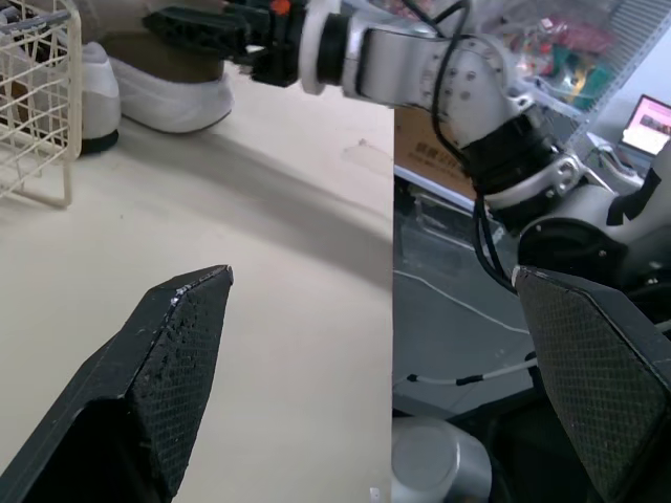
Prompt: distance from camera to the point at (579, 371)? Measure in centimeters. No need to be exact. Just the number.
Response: 8

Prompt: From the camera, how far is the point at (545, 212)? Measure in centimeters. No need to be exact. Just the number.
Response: 31

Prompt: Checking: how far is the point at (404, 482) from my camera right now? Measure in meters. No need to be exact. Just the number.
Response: 0.35

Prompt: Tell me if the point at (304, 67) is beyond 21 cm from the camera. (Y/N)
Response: Y

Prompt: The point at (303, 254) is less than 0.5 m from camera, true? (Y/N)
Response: Y

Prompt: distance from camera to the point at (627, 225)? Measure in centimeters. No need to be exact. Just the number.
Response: 27

